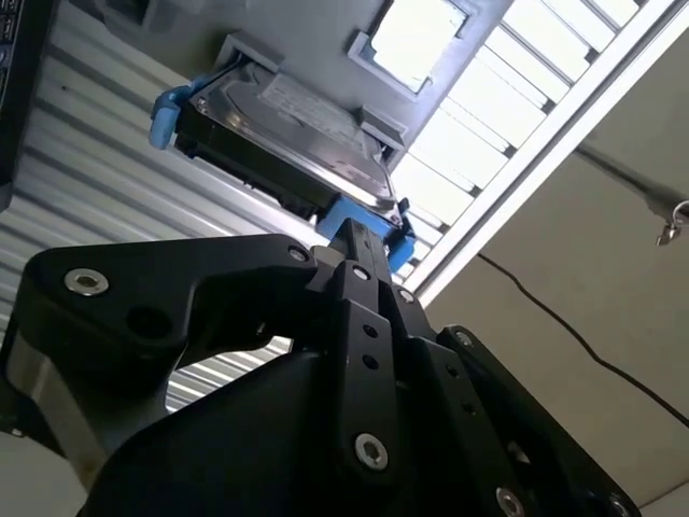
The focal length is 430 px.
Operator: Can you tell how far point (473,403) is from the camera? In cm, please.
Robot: Looks like 8.3 centimeters.
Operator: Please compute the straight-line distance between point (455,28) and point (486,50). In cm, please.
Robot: About 3.7 centimeters, straight-line.
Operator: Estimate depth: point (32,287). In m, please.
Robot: Its depth is about 0.065 meters.
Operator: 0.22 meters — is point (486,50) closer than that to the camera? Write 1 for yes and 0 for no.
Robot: 0
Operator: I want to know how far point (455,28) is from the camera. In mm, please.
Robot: Around 261 millimeters.
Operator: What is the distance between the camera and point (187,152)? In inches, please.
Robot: Estimated at 6.6 inches.
